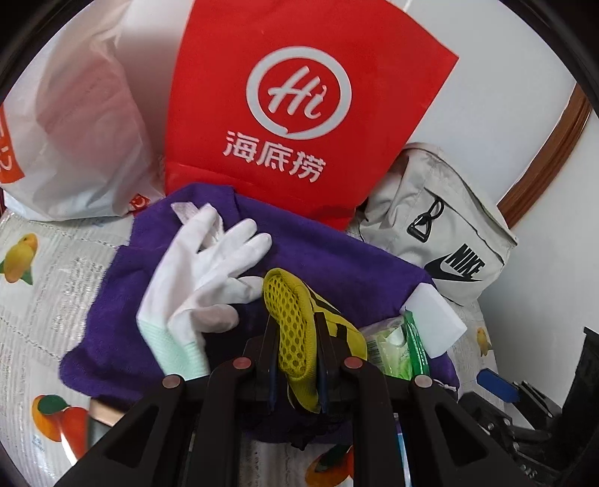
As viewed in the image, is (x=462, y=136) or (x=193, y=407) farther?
(x=462, y=136)

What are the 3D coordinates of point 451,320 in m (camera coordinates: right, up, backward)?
(0.173, -0.067, -0.207)

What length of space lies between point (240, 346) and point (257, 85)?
213 mm

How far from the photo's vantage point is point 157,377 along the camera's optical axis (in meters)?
0.121

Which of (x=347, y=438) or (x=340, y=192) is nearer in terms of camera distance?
(x=347, y=438)

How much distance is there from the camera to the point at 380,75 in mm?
133

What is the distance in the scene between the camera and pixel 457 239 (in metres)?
0.269

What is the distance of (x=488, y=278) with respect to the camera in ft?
1.028

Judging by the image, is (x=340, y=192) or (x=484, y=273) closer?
(x=340, y=192)

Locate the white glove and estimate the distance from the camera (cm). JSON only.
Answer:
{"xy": [204, 269], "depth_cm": 16.9}

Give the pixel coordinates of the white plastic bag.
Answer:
(75, 112)

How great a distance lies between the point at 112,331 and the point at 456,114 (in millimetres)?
522

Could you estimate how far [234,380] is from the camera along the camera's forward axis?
0.223 feet

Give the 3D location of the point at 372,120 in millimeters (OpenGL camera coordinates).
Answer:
(68, 123, -168)

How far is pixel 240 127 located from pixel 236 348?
0.621 ft

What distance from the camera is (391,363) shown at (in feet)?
0.619

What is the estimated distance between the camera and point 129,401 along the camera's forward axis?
8.5 cm

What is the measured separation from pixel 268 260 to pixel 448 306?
21.6 cm

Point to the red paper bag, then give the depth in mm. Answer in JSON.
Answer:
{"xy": [299, 93], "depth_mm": 151}

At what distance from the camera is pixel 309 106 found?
0.160 metres
